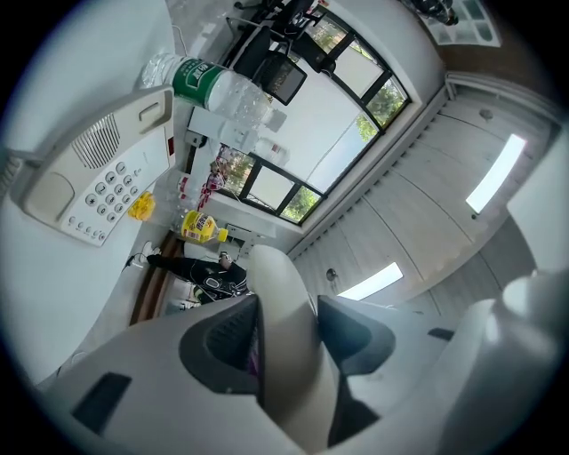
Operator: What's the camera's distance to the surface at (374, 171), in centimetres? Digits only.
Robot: 205.5
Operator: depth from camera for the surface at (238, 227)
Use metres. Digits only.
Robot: 2.216
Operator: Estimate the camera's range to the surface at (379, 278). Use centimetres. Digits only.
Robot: 135.3
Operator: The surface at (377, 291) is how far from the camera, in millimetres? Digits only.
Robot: 1317
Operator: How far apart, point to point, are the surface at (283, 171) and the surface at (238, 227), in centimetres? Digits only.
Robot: 127.4
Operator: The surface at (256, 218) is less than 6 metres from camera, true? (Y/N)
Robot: Y
